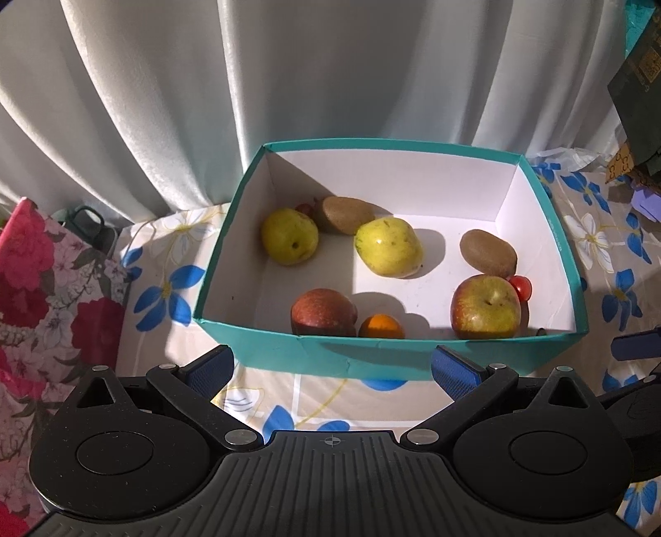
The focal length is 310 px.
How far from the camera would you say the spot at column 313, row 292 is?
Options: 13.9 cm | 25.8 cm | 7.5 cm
25.8 cm
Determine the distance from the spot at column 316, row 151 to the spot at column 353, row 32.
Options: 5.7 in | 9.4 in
5.7 in
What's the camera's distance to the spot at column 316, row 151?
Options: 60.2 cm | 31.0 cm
31.0 cm
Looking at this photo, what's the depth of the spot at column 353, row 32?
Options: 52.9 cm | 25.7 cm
25.7 cm
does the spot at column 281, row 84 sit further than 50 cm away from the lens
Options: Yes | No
No
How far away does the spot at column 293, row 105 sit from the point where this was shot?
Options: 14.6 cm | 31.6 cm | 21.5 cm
31.6 cm
